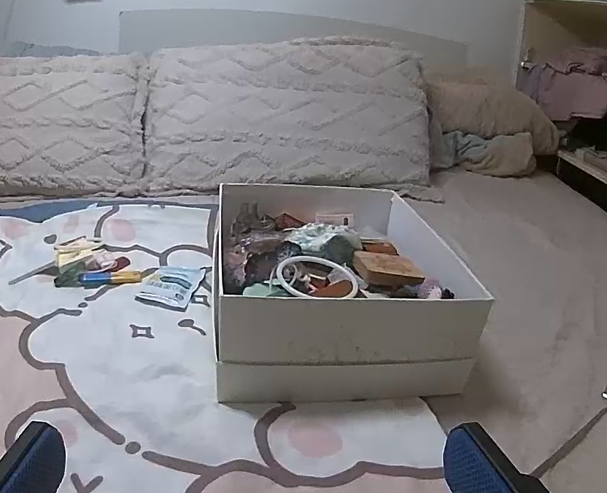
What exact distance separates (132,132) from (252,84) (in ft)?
0.97

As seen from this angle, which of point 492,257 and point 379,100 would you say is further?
point 379,100

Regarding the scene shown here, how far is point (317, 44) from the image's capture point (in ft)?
3.43

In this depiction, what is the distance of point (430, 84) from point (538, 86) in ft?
1.60

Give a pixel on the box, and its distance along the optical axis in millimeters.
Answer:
[348,335], 395 millimeters

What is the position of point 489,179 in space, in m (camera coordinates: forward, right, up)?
(1.194, 0.528, 0.199)

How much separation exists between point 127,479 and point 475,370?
39.2 centimetres

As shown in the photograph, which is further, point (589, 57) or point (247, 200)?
point (589, 57)

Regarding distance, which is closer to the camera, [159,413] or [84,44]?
[159,413]

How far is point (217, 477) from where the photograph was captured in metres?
0.31

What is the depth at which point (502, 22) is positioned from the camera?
1411 millimetres

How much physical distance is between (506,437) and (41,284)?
0.60 metres

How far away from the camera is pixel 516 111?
4.050 feet

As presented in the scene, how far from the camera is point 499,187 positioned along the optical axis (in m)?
1.14

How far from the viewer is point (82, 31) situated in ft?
4.05

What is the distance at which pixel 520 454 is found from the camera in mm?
368

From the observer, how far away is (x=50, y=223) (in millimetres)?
691

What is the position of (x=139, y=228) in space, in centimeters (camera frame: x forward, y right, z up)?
(68.0, -25.7, 3.2)
